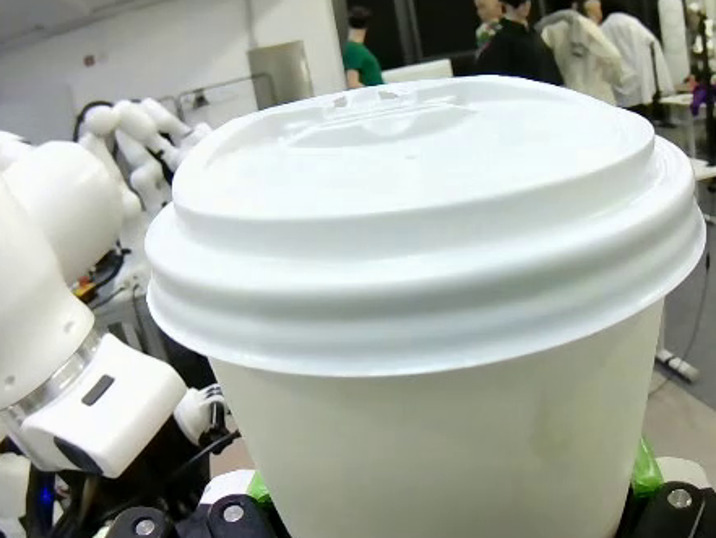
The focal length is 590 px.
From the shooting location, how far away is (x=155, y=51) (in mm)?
5800

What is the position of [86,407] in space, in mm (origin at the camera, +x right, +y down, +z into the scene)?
(-138, 69, 272)

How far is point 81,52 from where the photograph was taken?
5.621 metres

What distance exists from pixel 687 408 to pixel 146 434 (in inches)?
87.25

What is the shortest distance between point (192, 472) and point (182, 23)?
6351 millimetres

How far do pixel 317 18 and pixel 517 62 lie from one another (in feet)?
12.525

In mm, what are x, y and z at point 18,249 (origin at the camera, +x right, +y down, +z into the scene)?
(-175, -9, 270)

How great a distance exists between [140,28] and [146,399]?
21.119 ft

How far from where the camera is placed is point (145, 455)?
32.1 centimetres

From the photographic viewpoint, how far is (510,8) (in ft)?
9.633

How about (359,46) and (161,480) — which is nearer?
(161,480)

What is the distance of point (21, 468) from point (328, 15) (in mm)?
6197

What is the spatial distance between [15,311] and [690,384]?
7.957ft

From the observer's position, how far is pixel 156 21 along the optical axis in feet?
18.781

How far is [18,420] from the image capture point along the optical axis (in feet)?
0.895

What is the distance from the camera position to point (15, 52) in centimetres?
541.2

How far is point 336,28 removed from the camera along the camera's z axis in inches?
243.06

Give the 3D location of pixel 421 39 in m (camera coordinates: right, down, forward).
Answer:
(0.685, -2.616, 6.385)

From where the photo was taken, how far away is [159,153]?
8.348ft

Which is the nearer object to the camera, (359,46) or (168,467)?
(168,467)
